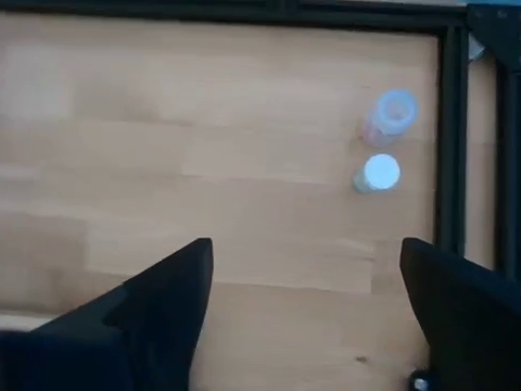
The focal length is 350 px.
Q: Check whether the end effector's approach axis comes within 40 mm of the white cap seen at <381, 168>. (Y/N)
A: N
